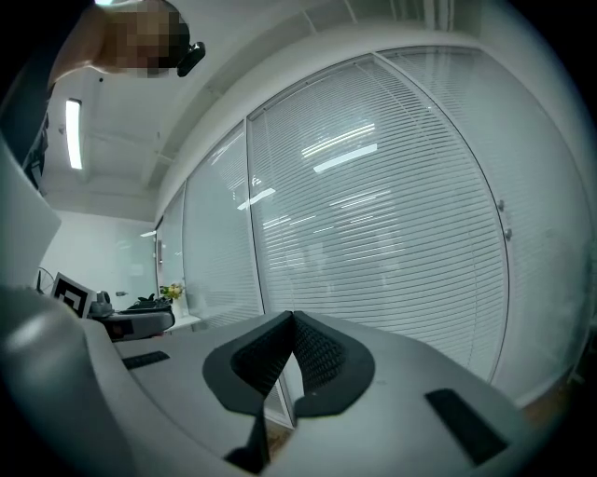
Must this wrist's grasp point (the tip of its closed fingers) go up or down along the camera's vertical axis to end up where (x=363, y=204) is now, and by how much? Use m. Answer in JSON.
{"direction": "up", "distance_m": 0.146}

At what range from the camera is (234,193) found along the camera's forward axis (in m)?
0.619

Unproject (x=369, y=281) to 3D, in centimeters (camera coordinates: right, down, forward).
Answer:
(20.2, 13.0, 36.7)

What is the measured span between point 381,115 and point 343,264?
53.0cm

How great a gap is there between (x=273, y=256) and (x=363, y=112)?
2.060ft

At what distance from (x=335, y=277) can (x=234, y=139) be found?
0.859 metres

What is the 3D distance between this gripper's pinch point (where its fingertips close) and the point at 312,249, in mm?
341

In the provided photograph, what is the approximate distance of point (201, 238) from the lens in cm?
74.2

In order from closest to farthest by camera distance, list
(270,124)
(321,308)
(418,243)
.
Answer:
(418,243)
(321,308)
(270,124)

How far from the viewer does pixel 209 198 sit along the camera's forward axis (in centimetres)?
72.0

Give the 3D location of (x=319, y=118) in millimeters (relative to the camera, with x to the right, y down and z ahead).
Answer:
(80, -460, 452)

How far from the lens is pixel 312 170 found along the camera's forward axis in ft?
1.487

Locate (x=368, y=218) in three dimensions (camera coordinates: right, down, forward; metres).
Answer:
(0.199, -0.051, 0.375)

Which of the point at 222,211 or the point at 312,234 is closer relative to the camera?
the point at 312,234

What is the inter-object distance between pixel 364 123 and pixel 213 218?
809 mm

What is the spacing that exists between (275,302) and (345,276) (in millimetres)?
276

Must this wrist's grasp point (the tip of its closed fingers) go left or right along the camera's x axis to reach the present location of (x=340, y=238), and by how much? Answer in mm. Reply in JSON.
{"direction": "right", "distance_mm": 129}

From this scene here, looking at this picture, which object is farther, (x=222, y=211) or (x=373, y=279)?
(x=222, y=211)

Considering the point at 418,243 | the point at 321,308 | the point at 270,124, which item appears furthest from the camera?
the point at 270,124

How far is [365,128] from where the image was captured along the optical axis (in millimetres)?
383

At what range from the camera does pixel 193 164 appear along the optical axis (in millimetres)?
821

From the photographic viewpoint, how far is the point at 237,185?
0.614 meters

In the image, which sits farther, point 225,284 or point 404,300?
point 225,284

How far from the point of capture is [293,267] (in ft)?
1.538

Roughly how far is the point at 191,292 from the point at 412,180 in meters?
1.280

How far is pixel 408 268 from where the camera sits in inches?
12.79

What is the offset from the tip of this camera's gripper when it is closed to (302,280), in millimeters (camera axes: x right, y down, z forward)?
(19, 94, 346)
